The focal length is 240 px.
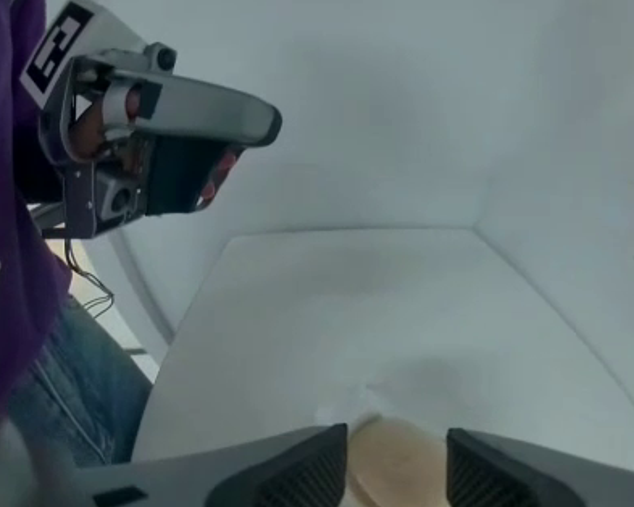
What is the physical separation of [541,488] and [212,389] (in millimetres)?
282

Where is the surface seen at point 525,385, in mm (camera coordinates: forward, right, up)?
(185, 235, -148)

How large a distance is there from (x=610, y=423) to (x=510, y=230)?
42.2 cm

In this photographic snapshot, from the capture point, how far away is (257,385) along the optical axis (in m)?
0.238

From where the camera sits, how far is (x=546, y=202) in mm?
320

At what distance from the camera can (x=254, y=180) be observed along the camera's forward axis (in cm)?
55.5

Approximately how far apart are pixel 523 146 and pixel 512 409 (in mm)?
501

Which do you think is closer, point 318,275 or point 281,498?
point 281,498

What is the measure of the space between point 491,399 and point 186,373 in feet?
1.121

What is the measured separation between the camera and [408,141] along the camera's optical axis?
49.6 centimetres

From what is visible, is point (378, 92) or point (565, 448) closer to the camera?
point (565, 448)

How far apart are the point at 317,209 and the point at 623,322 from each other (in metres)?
0.609

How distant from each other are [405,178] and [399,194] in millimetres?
40

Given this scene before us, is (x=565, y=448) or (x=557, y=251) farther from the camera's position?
(x=557, y=251)

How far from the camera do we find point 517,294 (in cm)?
32.4

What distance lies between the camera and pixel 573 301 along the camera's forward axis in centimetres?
24.6

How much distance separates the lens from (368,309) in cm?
32.4

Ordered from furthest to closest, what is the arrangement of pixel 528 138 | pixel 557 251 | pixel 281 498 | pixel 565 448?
pixel 528 138 → pixel 557 251 → pixel 565 448 → pixel 281 498

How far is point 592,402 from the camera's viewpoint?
133mm

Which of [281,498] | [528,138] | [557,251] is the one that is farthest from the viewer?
[528,138]

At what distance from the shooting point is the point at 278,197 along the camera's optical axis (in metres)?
0.571

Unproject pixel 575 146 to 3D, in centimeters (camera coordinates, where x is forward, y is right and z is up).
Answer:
(24.9, 38.9, 20.8)

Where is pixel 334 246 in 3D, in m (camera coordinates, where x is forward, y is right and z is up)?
(0.491, 0.034, 0.015)
